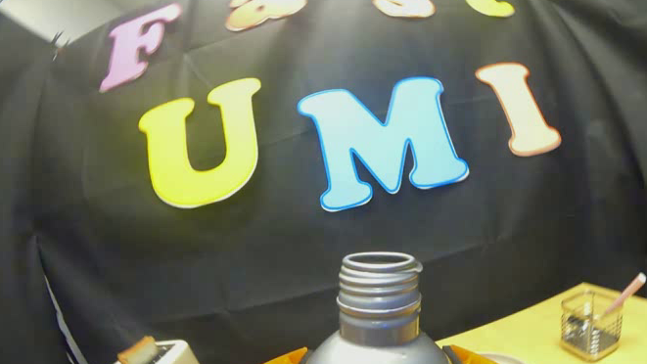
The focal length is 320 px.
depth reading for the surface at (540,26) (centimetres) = 73.7
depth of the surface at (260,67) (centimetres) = 70.8
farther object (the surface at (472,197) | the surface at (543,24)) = surface at (543,24)
